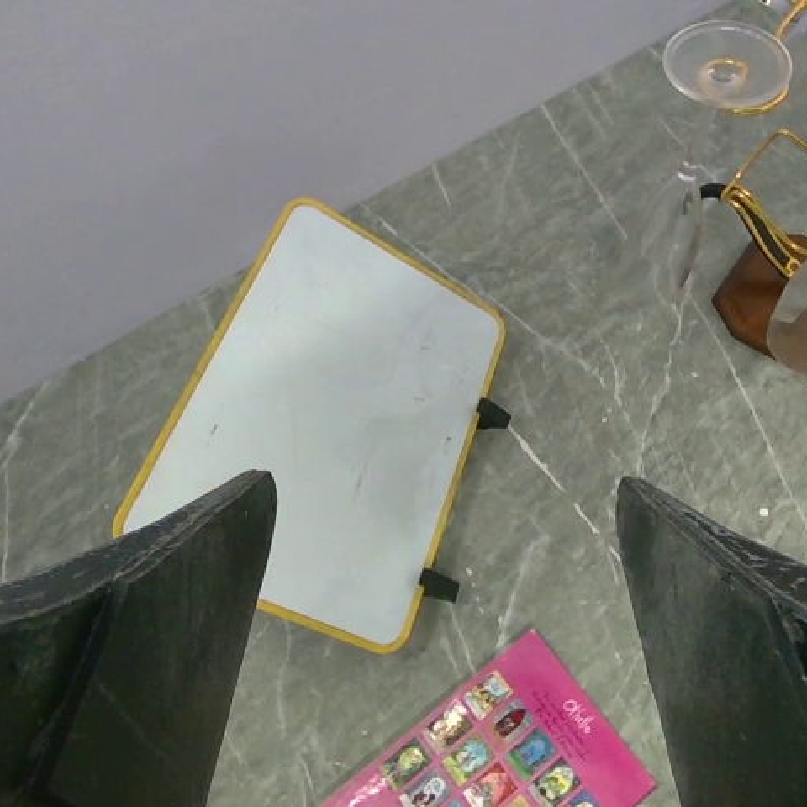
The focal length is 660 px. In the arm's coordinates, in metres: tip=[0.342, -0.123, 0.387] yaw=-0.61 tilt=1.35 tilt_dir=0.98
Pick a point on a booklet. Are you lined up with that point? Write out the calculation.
Booklet: pixel (516, 738)
Spot straight below the gripper: (491, 670)
Error right in the image ≈ 0.017 m
Error up in the image ≈ -0.043 m
Image right, in the arm's axes = (cos(yaw), sin(yaw)) = (cos(-0.61), sin(-0.61)) = (0.820, -0.573)
Image up, in the arm's axes = (-sin(yaw), cos(yaw)) = (0.573, 0.820)
Move = error right × image right + error up × image up = 0.017 × (0.820, -0.573) + (-0.043) × (0.573, 0.820) = (-0.011, -0.045) m
New position = tip + move = (0.342, -0.123) + (-0.011, -0.045) = (0.331, -0.168) m
Distance to move = √((-0.011)² + (-0.045)²) = 0.046 m
Lined up (within 0.02 m)? 0.046 ≥ 0.02, so no
